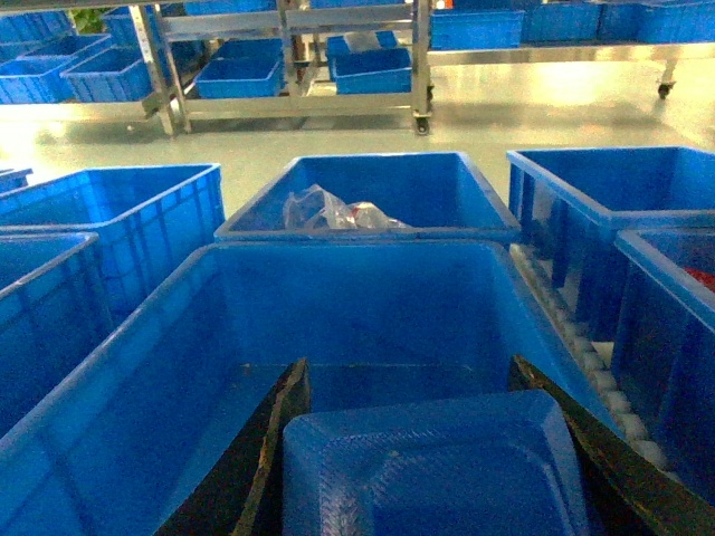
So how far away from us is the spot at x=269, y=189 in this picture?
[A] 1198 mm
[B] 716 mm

[B] 716 mm

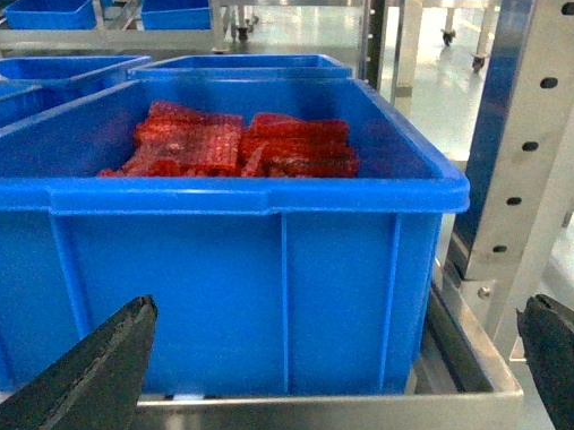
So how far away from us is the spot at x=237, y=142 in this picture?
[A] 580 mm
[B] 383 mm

[A] 580 mm

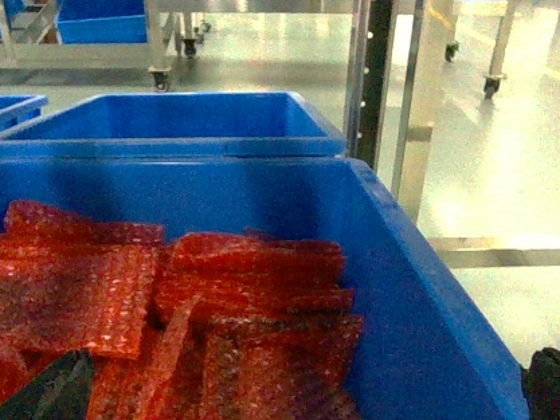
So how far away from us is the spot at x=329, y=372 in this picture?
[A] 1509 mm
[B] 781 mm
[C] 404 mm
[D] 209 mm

[C] 404 mm

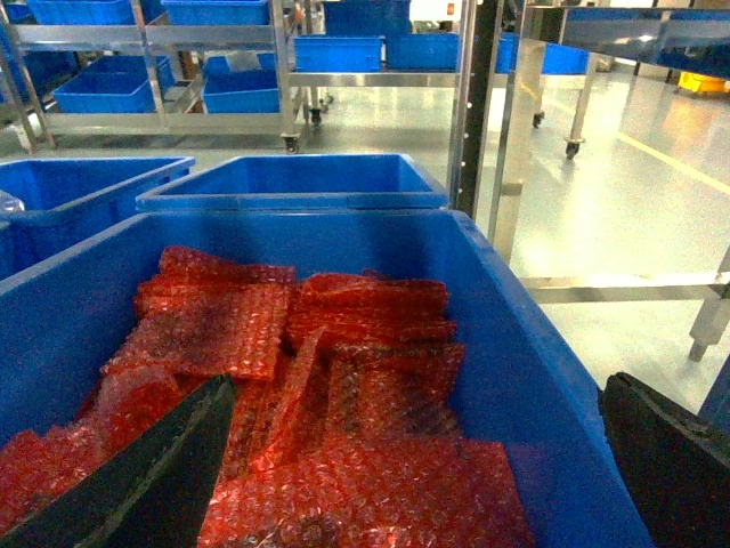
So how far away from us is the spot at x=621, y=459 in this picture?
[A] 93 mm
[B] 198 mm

[A] 93 mm

